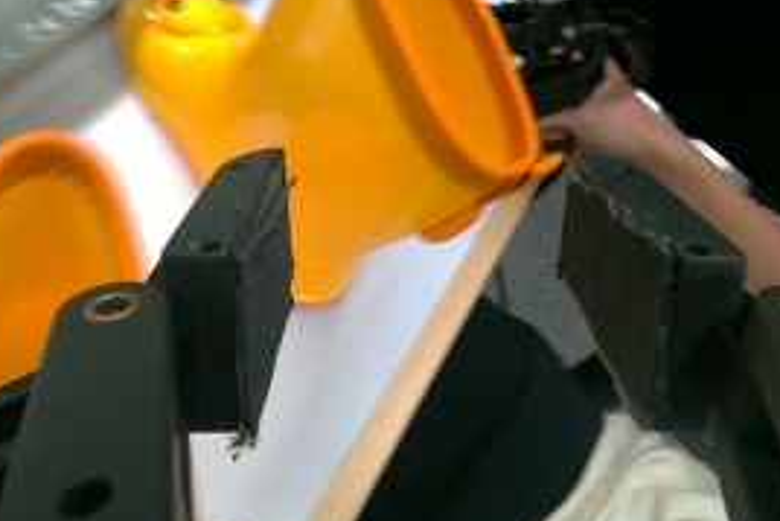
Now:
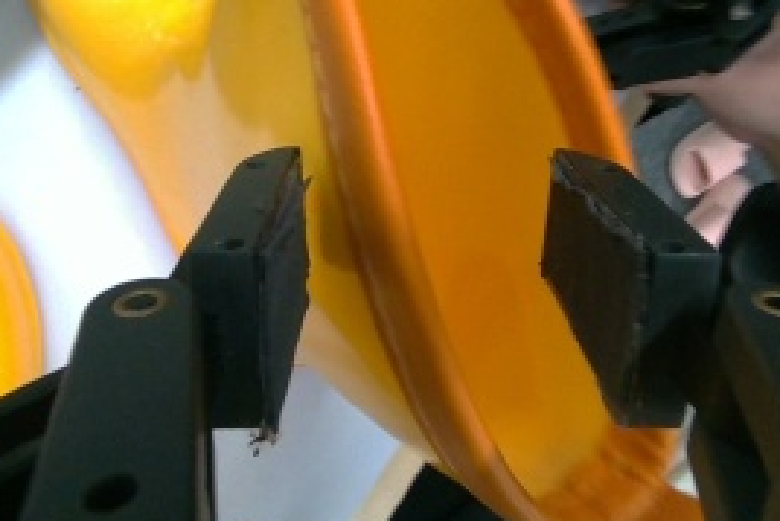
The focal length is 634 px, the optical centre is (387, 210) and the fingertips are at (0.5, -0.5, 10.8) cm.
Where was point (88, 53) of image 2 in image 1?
[166, 89]
